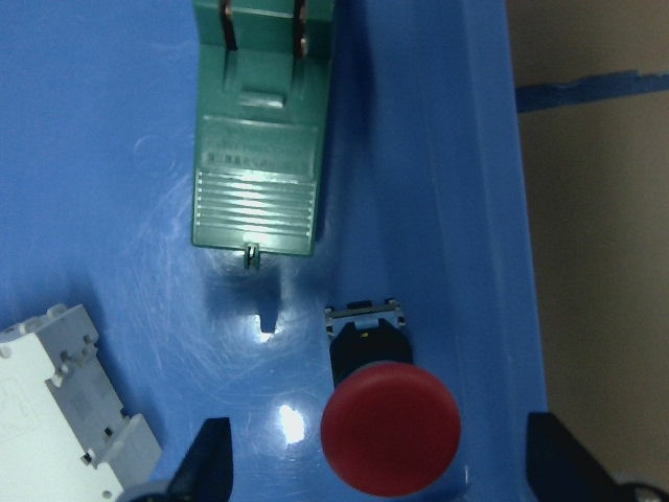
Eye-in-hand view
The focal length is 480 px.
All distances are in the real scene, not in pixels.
Operator: How far off is the point at 7,39 from the point at 152,105? Answer in a sentence.
Robot: Measured point to point, the point at 152,105 and the point at 7,39 are 5.7 centimeters apart.
Operator: Estimate the camera's range to the point at 93,415. Answer in a sentence.
Robot: The z-distance from the camera to the point at 93,415 is 18.3 centimeters.
Operator: Could you estimate how far the point at 152,105 is from the camera? Answer in a sentence.
Robot: Relative to the camera, the point at 152,105 sits at a depth of 18.4 centimeters.
Operator: Please report the distance between the lens and the point at 505,462. Answer in a sentence.
Robot: From the look of it, the point at 505,462 is 19.7 centimeters from the camera.
Operator: What depth does the camera see the point at 465,157 at? Answer in a sentence.
Robot: From the viewpoint of this photo, the point at 465,157 is 17.7 centimeters away.
Operator: Please give distance of the point at 465,157 from the point at 151,437. Answer in a sentence.
Robot: The estimated distance from the point at 151,437 to the point at 465,157 is 17.1 centimeters.
